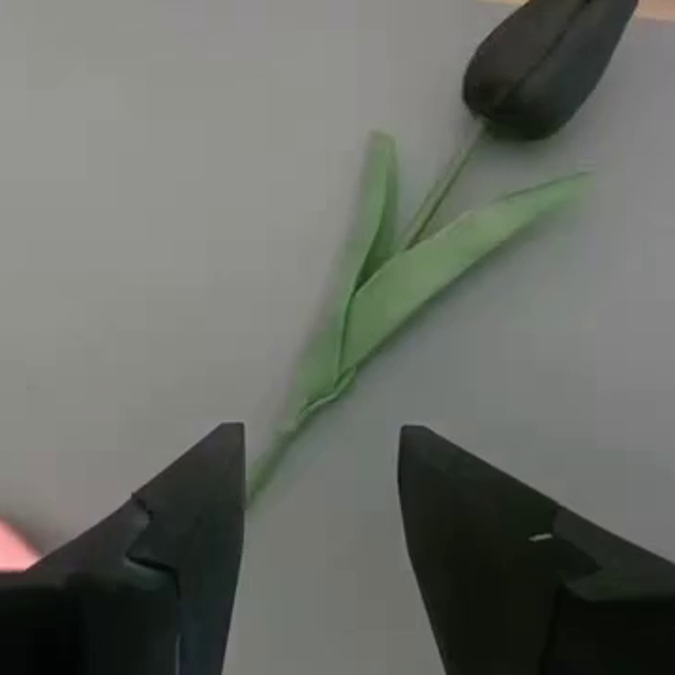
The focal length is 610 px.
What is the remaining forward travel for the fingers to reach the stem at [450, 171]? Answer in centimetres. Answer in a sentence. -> Projected onto the approach axis, the distance from the fingertips to the stem at [450, 171] comes to 9.5 cm.
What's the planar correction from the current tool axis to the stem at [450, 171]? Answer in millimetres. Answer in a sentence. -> It's 45 mm to the right and 39 mm up in the gripper's frame.
